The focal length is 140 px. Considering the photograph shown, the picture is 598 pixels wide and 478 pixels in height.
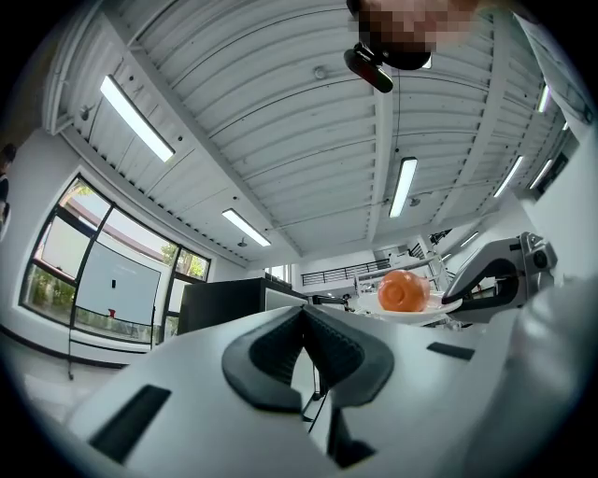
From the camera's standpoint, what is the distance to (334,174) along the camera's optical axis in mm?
1895

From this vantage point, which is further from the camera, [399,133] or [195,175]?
[195,175]

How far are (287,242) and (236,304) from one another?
291.0 centimetres

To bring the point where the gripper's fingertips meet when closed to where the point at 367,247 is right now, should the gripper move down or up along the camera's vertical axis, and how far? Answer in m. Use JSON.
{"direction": "down", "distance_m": 0.193}

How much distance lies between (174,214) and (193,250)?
1102 millimetres

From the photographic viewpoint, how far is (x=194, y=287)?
38.9 cm

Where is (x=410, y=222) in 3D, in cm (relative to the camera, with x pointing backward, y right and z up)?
(-300.4, 276.4, 39.9)

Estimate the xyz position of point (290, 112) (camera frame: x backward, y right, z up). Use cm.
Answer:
(-117.5, -10.6, 131.3)

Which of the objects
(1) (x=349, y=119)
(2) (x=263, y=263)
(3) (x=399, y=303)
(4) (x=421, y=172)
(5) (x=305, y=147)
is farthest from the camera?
(2) (x=263, y=263)

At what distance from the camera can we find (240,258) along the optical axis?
13.712 ft

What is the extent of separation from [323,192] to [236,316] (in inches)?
86.11

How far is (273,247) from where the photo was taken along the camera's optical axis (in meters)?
3.743

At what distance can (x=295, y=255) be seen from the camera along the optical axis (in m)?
3.983

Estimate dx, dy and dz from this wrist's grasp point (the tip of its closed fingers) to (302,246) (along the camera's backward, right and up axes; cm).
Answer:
(-372.9, 4.4, -17.8)

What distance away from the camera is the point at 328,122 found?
1.283 metres

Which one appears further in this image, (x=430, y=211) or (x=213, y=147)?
(x=430, y=211)

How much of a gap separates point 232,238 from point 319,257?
2347mm

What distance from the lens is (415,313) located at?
0.079 meters

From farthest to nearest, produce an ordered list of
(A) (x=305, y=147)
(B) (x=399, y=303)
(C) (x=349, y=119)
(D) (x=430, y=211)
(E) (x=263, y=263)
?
(E) (x=263, y=263) → (D) (x=430, y=211) → (A) (x=305, y=147) → (C) (x=349, y=119) → (B) (x=399, y=303)

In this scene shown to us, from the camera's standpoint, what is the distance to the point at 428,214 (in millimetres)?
2714

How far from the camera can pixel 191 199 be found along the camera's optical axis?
6.703 ft

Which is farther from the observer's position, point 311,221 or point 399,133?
point 311,221

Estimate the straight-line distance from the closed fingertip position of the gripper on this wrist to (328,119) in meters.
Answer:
1.795

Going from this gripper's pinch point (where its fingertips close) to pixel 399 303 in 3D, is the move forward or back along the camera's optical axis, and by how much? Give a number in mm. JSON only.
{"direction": "back", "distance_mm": 20}

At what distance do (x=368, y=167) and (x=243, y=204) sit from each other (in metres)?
2.074

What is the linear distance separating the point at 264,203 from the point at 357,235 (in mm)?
2430

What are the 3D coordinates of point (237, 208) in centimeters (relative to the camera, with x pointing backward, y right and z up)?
(-236.0, -111.2, 53.3)
